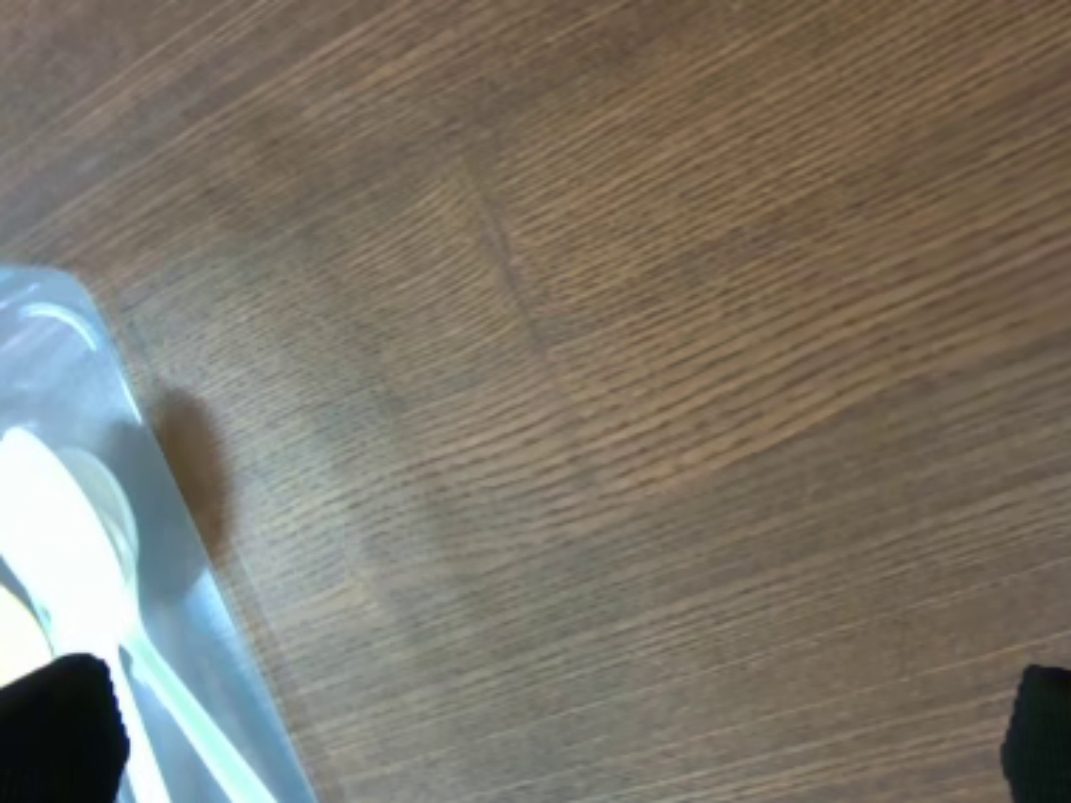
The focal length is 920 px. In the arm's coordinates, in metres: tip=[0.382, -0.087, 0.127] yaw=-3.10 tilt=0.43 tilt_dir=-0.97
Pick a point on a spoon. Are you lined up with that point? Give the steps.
Spoon: pixel (46, 530)
Spot straight below the gripper: (697, 472)
Offset right in the image ~ -0.178 m
Offset up in the image ~ -0.022 m
Image right, in the arm's axes = (cos(yaw), sin(yaw)) = (cos(-3.10), sin(-3.10)) = (-0.999, -0.042)
Image up, in the arm's axes = (-sin(yaw), cos(yaw)) = (0.042, -0.999)
Move = offset right * image right + offset up * image up = -0.178 * (-0.999, -0.042) + (-0.022) * (0.042, -0.999) = (0.177, 0.029) m
New position = tip + move = (0.382, -0.087) + (0.177, 0.029) = (0.559, -0.058) m
Length of the move = sqrt(0.177**2 + 0.029**2) = 0.179 m
Lined up (within 0.02 m)? 0.179 >= 0.02, so no
